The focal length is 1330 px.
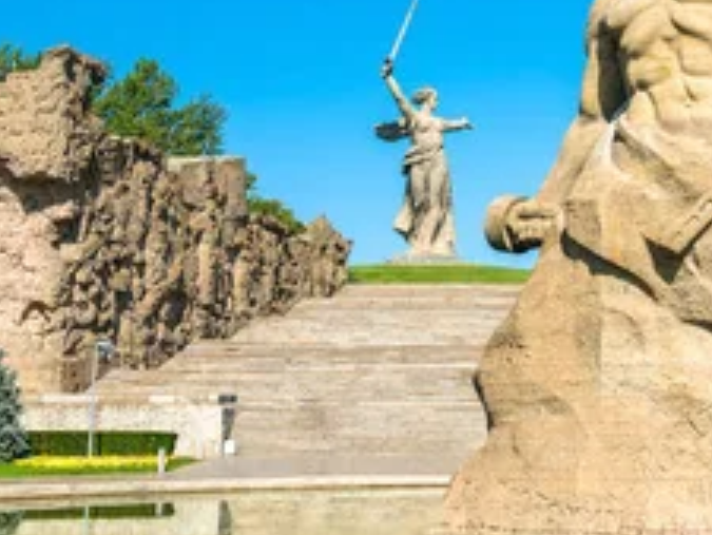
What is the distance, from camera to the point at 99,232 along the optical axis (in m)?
31.4

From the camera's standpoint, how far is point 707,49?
11117 millimetres

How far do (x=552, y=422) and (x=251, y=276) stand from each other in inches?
1200

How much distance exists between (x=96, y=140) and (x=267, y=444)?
8423 mm

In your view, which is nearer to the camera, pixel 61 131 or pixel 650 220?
pixel 650 220

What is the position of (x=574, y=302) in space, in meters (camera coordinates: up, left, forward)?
(-0.30, -1.88, 11.44)

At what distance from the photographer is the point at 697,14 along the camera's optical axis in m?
11.1

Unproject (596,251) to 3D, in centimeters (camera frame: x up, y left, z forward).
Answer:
(13, -203, 1117)

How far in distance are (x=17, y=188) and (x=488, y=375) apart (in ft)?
65.8

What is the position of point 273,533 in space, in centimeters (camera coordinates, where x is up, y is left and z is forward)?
(-278, 83, 1450)

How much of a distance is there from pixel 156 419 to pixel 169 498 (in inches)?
291

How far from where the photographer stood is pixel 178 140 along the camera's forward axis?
6826cm

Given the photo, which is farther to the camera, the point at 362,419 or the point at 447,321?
the point at 447,321

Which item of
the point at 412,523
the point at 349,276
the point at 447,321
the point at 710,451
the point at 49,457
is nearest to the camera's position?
the point at 710,451

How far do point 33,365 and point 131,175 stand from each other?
5866 mm

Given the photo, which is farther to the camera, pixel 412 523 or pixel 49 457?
pixel 49 457

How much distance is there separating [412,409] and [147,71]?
4243 centimetres

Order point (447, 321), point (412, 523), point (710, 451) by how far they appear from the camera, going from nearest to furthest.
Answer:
point (710, 451) < point (412, 523) < point (447, 321)

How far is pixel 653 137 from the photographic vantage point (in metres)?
11.1

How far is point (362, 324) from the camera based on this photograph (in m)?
38.3

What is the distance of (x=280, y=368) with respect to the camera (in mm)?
32648

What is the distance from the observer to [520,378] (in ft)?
38.2

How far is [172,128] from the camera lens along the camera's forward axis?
68.0 meters
